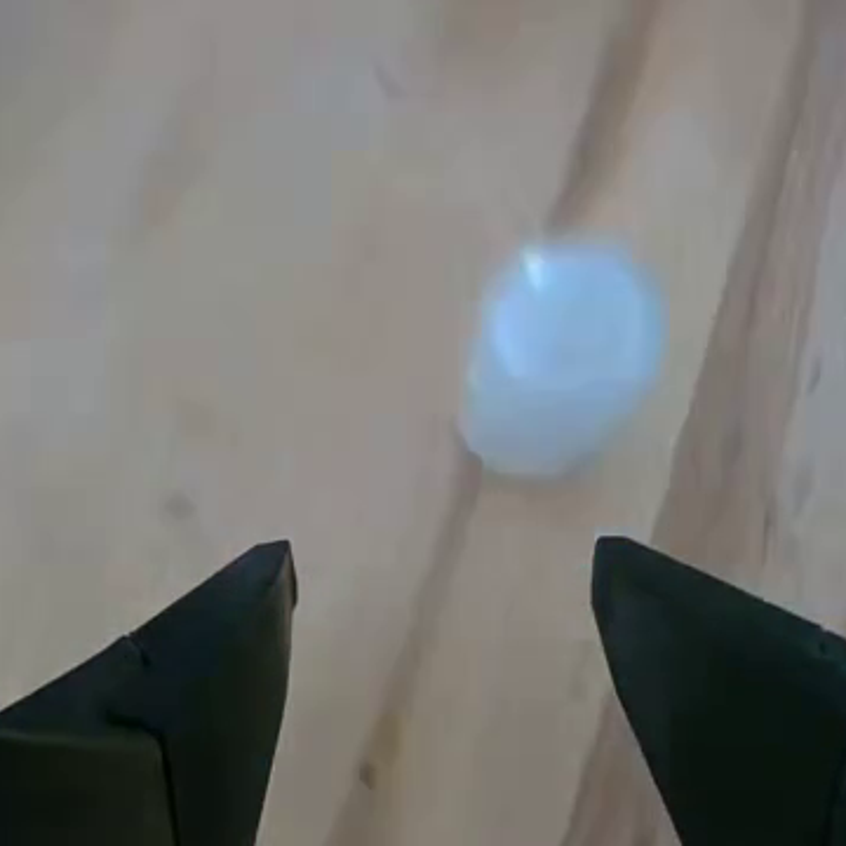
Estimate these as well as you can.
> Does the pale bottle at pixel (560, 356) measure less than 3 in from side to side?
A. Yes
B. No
A. Yes
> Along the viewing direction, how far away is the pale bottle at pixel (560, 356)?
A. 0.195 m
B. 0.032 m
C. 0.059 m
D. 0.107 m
A. 0.195 m
